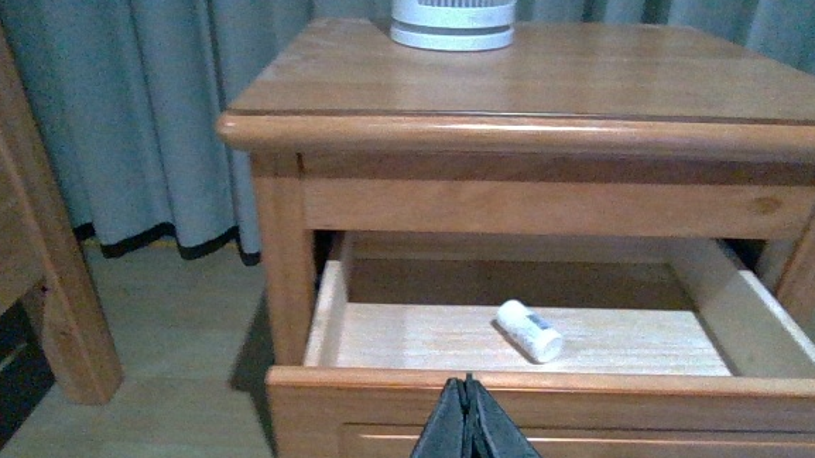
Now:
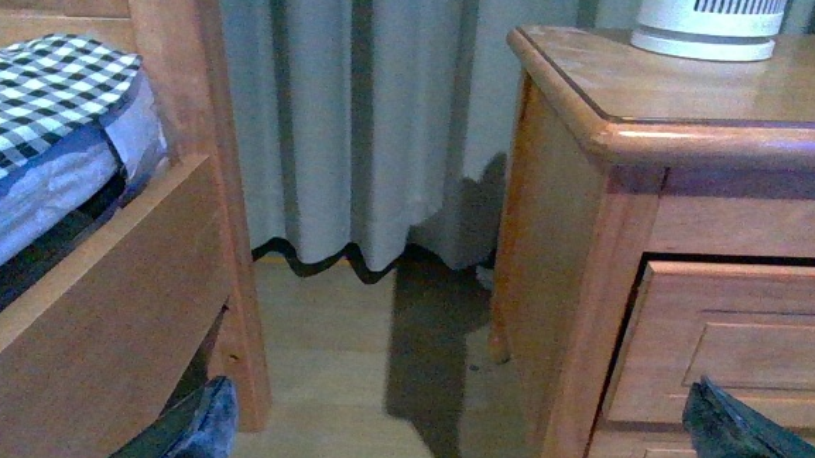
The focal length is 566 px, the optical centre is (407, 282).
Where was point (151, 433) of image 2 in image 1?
on the gripper
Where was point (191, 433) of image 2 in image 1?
on the gripper
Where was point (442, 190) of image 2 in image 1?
hidden
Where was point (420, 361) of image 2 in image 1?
hidden
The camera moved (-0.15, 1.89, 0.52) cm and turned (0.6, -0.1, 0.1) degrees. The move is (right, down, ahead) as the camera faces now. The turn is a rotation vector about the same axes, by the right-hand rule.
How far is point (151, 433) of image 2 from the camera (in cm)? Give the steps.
Match in image 1: it moves with the camera, so can't triangulate
Depth ≈ 8.1 cm
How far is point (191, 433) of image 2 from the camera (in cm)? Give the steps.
Match in image 1: it moves with the camera, so can't triangulate
Depth ≈ 8.3 cm
